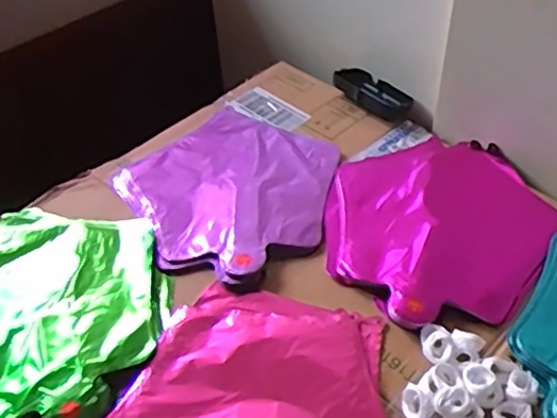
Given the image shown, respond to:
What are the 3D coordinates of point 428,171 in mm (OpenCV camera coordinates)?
(171, -42, 724)

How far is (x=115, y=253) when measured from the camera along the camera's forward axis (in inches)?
25.64

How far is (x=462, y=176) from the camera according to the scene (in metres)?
0.71

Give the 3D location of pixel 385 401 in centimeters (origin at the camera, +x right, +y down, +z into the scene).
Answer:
(9.0, 16.2, 53.1)

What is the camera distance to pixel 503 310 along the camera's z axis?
1.955 ft

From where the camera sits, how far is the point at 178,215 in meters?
0.69

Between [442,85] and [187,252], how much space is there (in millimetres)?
361

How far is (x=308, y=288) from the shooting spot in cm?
62.6

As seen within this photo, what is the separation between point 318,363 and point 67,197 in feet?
1.19

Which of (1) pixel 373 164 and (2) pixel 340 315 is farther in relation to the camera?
(1) pixel 373 164

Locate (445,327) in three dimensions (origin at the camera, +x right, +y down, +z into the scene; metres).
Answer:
(0.150, 0.106, 0.568)

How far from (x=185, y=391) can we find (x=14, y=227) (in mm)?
302

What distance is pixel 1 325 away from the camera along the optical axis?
0.62 metres

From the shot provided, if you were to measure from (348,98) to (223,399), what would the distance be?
0.46m

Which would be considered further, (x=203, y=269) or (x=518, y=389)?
(x=203, y=269)

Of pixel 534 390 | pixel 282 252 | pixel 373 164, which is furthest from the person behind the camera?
pixel 373 164

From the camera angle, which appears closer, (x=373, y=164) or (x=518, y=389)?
(x=518, y=389)

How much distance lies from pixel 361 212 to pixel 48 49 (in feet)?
2.13

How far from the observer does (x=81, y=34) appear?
1075 millimetres

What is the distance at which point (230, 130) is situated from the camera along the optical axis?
0.80 metres

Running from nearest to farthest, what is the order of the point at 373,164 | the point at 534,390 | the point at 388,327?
1. the point at 534,390
2. the point at 388,327
3. the point at 373,164

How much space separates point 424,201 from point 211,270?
0.24m

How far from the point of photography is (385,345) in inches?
22.62
